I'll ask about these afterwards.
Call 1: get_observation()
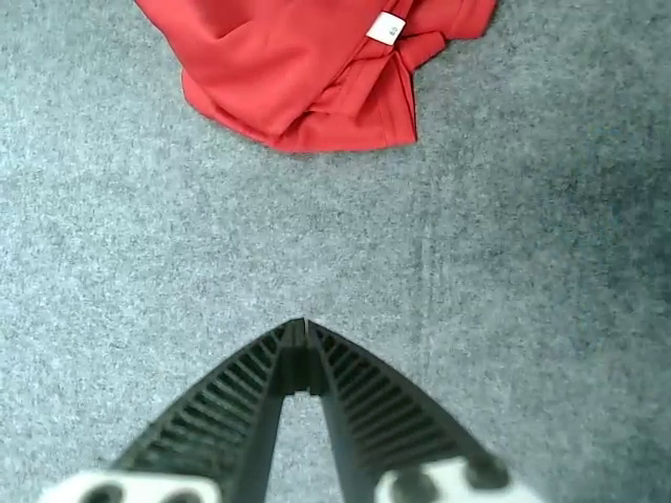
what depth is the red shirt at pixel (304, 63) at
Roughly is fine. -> approximately 26 centimetres
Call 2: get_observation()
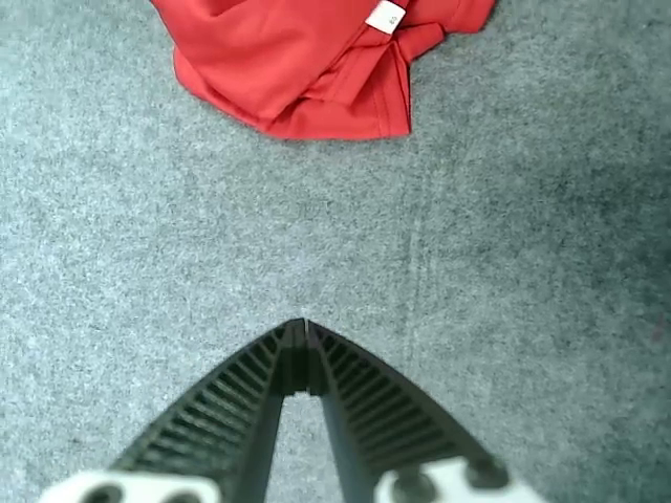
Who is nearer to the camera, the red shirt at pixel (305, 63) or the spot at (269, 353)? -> the spot at (269, 353)
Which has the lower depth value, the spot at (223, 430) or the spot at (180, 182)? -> the spot at (223, 430)
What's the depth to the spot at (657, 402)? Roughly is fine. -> approximately 24 centimetres
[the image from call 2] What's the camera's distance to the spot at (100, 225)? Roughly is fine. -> approximately 34 centimetres
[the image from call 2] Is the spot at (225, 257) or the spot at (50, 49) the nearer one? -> the spot at (225, 257)
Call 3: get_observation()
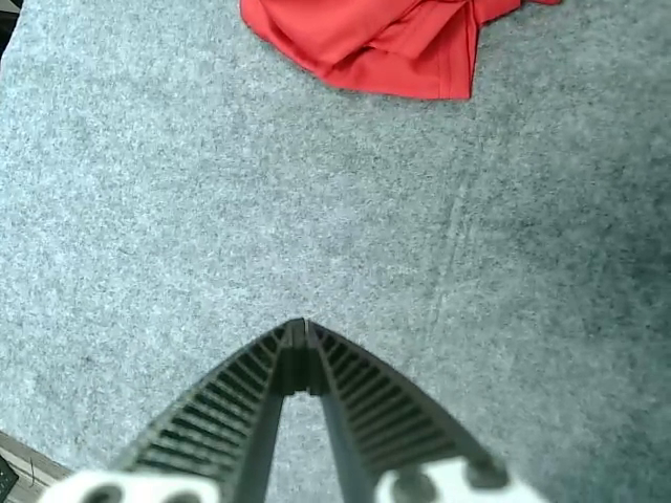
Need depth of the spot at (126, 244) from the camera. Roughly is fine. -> approximately 33 centimetres
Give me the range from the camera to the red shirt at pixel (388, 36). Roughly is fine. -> approximately 27 centimetres
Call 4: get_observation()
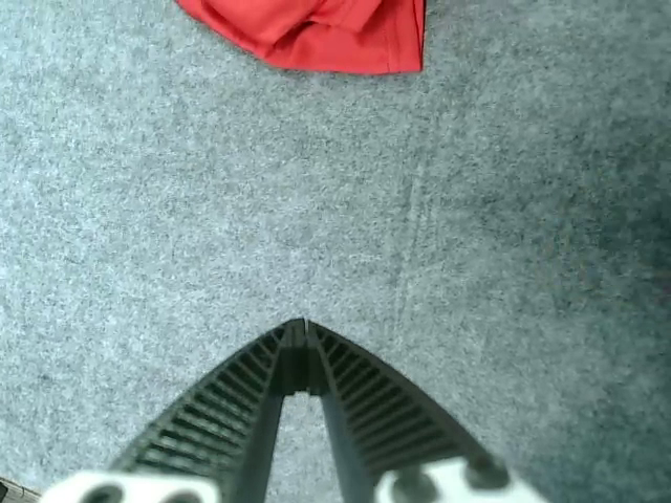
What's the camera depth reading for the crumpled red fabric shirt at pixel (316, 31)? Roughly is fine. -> approximately 26 centimetres
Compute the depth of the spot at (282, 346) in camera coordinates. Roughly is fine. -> approximately 12 centimetres
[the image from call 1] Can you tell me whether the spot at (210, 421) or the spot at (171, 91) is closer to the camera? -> the spot at (210, 421)
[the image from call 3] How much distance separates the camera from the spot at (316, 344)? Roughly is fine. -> approximately 12 centimetres
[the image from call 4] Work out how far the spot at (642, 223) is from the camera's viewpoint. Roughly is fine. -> approximately 23 centimetres
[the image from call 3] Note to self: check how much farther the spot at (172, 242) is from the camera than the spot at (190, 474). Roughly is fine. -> approximately 24 centimetres
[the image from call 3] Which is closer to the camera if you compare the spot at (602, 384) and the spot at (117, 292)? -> the spot at (602, 384)
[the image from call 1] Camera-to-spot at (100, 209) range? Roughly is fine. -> approximately 35 centimetres
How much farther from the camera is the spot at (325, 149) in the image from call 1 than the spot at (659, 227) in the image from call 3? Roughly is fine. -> 5 centimetres
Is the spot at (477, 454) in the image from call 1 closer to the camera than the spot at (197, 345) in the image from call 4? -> yes
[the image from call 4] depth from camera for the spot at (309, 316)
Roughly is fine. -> approximately 27 centimetres
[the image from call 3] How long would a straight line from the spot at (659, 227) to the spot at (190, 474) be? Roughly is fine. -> approximately 26 centimetres
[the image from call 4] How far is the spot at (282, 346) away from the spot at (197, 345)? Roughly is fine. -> approximately 18 centimetres
